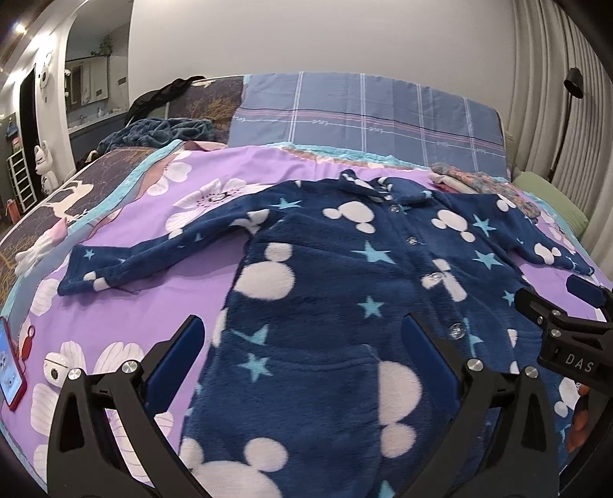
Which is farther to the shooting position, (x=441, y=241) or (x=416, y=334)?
(x=441, y=241)

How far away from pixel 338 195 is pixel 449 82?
1280 mm

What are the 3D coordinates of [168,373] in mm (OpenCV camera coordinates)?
(-51, 46, 69)

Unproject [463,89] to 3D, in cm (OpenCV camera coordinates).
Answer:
(94.8, -95.3, 91.4)

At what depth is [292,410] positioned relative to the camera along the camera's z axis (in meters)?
0.140

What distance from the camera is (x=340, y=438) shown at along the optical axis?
123 millimetres

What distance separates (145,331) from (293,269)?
180 mm

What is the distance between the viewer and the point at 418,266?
26.9cm

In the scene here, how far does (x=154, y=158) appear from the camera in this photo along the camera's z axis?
1.884ft

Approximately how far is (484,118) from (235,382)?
1532mm

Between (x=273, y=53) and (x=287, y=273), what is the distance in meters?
1.300

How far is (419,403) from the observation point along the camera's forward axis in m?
0.139

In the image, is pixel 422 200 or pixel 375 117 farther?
pixel 375 117

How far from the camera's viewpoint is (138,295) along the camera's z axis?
0.245 m

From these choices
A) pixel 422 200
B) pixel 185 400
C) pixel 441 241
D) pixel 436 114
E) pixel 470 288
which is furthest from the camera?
pixel 436 114

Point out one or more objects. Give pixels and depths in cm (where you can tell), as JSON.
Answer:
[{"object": "purple flowered bedspread", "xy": [184, 276], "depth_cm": 27.0}, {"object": "plaid pillow", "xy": [364, 111], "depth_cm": 91.5}, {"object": "red case", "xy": [9, 363]}, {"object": "small navy fleece jacket", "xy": [345, 268], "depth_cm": 25.5}, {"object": "dark blanket", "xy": [161, 132], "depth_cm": 78.7}]

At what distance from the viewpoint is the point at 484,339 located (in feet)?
0.573

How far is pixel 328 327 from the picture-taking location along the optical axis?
0.197 m
